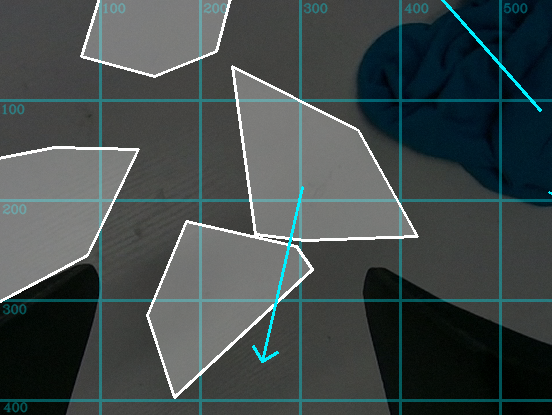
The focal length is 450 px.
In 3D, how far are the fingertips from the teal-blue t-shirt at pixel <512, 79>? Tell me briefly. Roughly 270 millimetres.
